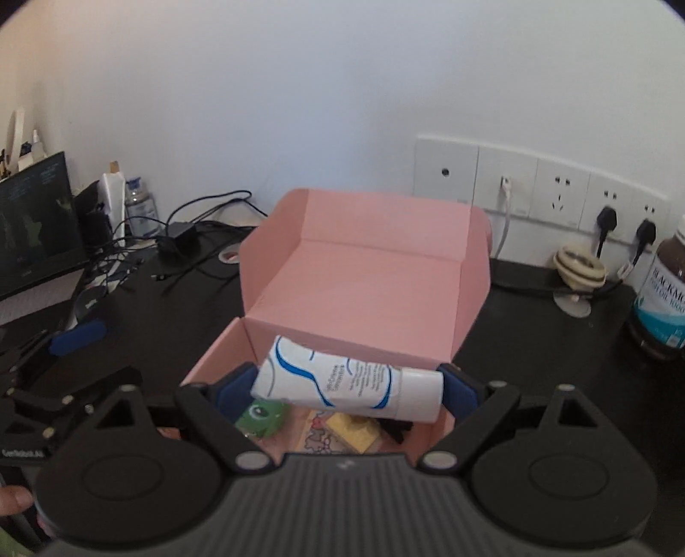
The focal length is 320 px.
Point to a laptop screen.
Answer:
(34, 223)

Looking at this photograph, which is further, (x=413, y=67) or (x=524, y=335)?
(x=413, y=67)

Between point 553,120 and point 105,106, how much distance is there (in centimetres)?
87.5

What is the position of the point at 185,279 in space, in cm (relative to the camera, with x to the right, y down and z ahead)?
(-22.5, -1.8, 40.9)

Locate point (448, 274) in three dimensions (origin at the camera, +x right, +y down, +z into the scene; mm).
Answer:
(90, -16, 262)

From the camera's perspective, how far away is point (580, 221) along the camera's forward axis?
1.162ft

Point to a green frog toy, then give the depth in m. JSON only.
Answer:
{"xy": [262, 413], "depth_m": 0.216}

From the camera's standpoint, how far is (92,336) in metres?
0.199

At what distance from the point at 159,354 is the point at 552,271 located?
521 millimetres

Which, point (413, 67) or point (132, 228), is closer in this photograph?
point (413, 67)

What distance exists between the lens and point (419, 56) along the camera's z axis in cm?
31.8

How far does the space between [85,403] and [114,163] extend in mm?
710

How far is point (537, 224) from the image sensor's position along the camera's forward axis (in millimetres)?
386

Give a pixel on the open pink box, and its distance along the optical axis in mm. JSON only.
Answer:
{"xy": [364, 274], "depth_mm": 272}

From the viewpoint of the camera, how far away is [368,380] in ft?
0.366

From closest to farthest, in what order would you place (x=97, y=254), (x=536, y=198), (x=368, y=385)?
1. (x=368, y=385)
2. (x=536, y=198)
3. (x=97, y=254)

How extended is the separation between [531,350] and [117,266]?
691 millimetres

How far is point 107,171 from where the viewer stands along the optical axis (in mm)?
584

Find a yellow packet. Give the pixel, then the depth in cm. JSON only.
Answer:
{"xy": [353, 430], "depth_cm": 21.4}

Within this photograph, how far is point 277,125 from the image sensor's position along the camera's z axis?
43.2cm

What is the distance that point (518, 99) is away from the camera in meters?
0.307
